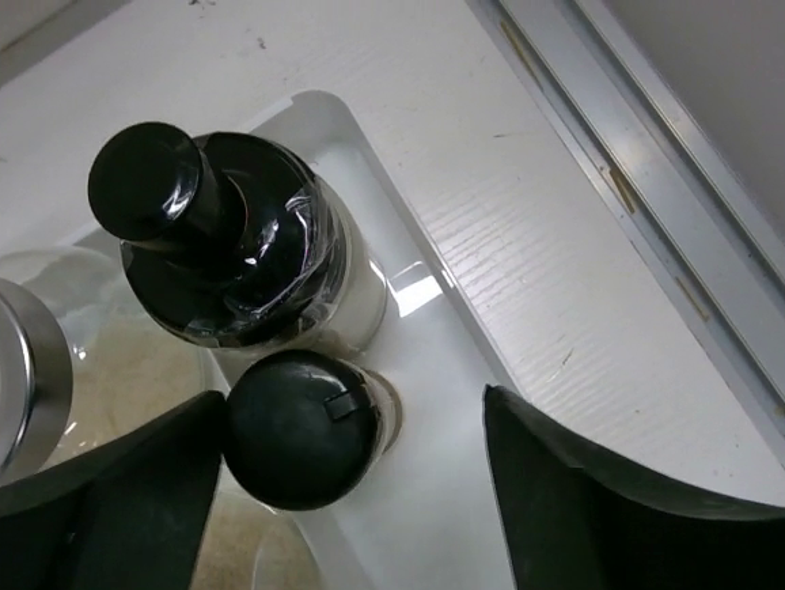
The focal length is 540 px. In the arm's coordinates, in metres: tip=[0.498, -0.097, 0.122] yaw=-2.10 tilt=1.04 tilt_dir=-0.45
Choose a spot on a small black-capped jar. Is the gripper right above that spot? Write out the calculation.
Small black-capped jar: at (300, 428)
Where the gripper would land: (354, 399)
Offset right in the picture ≈ -0.011 m
Offset up in the picture ≈ -0.007 m
Picture right, in the arm's axes = (cos(yaw), sin(yaw)) = (cos(-2.10), sin(-2.10)) = (-0.505, -0.863)
Picture up, in the arm's axes = (-sin(yaw), cos(yaw)) = (0.863, -0.505)
Move = offset right × picture right + offset up × picture up = -0.011 × (-0.505, -0.863) + (-0.007) × (0.863, -0.505) = (0.000, 0.013) m
New position = tip + move = (0.498, -0.097) + (0.000, 0.013) = (0.498, -0.084) m
Distance to move = √(0.000² + 0.013²) = 0.013 m
Lined up (within 0.02 m)? 0.013 < 0.02, so yes
